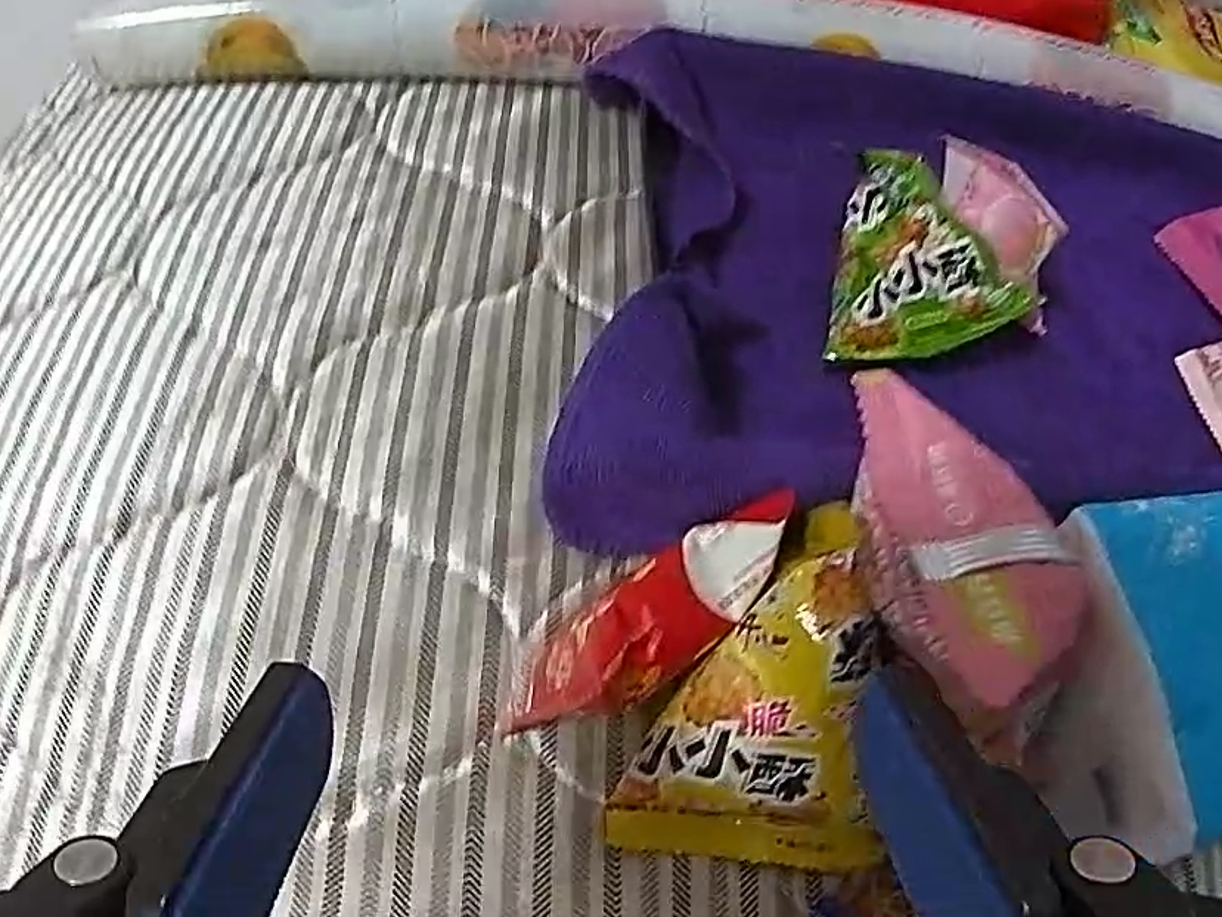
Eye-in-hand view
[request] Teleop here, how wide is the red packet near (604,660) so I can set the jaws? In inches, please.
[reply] 0.9 inches
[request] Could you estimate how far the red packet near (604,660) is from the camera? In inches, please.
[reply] 6.9 inches
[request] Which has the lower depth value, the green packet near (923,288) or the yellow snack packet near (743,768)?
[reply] the yellow snack packet
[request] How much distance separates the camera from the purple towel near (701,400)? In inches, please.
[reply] 8.9 inches
